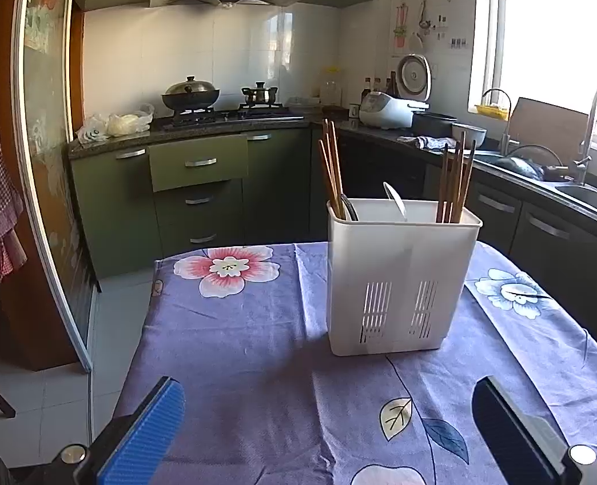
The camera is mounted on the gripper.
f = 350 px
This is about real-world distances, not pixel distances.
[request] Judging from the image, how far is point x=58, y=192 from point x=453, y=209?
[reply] 152.2cm
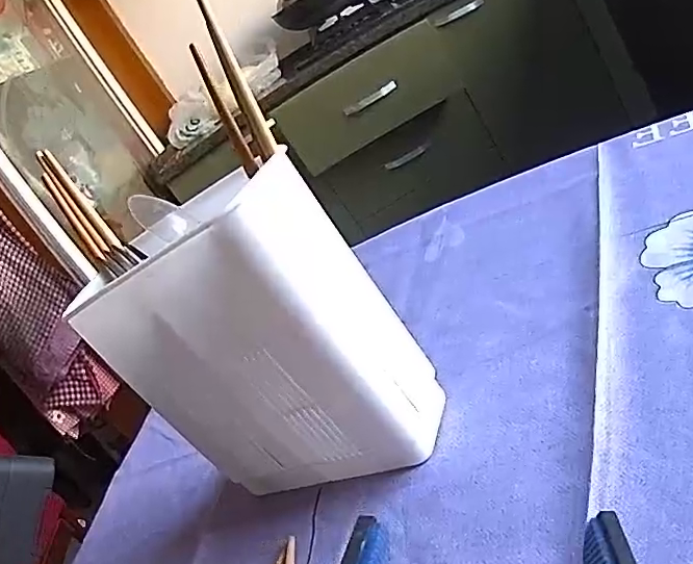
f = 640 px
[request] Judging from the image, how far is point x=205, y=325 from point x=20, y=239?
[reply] 124.0cm
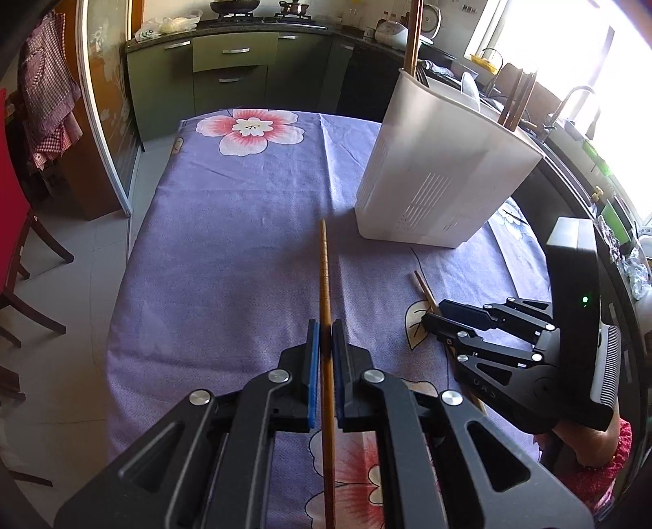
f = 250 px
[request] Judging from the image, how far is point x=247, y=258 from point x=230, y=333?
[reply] 6.8cm
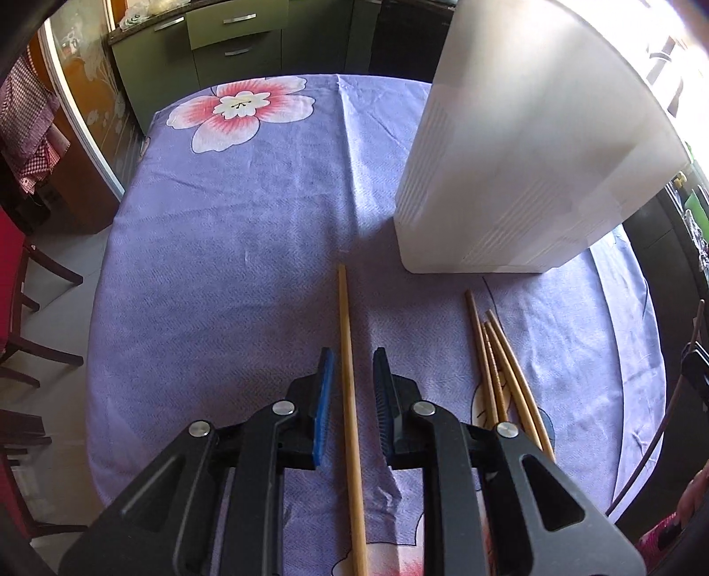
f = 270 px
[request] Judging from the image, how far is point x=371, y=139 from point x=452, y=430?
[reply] 22.1cm
